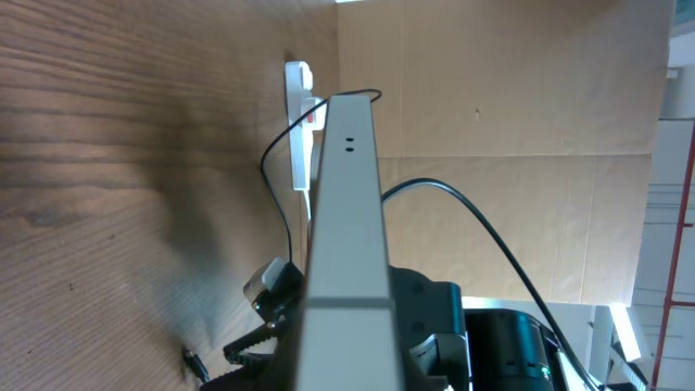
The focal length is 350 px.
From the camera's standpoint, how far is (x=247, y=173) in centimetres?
42.3

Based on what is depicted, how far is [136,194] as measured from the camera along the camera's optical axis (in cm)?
25.1

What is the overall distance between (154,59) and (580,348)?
4258 mm

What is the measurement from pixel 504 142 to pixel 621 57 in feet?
1.02

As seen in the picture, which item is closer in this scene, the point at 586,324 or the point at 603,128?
the point at 603,128

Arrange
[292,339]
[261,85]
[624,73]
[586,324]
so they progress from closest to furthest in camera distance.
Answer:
[292,339], [261,85], [624,73], [586,324]

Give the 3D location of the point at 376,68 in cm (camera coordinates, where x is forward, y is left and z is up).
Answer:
(93.0, -6.8, 33.6)

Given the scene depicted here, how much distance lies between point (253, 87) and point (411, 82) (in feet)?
1.89

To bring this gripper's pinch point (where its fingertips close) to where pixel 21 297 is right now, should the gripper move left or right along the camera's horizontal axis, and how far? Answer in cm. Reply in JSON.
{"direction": "left", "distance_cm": 16.6}

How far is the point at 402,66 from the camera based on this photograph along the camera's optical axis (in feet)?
3.00

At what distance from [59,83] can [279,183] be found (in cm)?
34.0

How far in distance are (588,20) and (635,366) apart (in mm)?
3279

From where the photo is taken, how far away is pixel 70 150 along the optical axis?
20.1 centimetres

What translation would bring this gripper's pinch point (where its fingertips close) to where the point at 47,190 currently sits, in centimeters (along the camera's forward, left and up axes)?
(9.4, 16.3, 3.7)

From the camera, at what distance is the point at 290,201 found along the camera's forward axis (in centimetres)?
57.7

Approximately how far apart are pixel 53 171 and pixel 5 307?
7.2 centimetres

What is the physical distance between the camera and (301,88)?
1.795 feet

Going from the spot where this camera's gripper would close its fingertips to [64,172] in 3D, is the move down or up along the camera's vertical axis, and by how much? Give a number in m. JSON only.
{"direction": "up", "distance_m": 0.047}

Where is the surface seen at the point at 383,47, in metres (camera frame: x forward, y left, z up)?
(0.915, -0.087, 0.387)

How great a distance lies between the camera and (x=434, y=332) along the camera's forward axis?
0.22 metres

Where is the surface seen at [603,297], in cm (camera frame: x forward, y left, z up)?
(93.3, -67.5, -26.9)

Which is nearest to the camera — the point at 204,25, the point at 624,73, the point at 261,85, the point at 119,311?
the point at 119,311

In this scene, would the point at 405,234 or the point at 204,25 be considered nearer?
the point at 204,25

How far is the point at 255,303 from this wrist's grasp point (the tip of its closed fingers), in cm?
19.6

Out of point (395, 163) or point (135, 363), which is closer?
point (135, 363)

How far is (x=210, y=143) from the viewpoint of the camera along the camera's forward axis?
345 millimetres

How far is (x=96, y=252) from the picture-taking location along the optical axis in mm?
219
